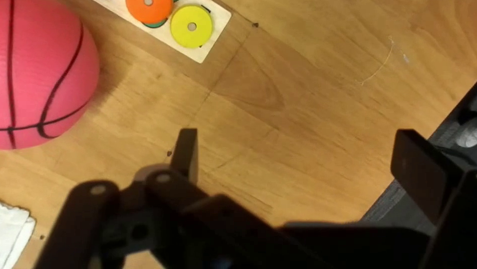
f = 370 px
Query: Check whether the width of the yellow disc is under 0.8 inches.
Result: Nope.
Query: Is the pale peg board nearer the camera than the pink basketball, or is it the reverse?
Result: The pink basketball.
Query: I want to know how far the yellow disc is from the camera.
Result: About 12.4 inches.
